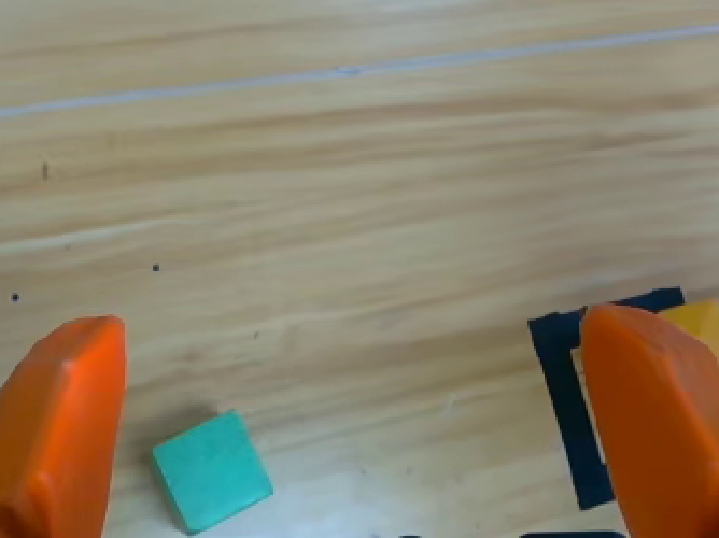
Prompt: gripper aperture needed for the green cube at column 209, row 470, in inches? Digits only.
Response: 1.6

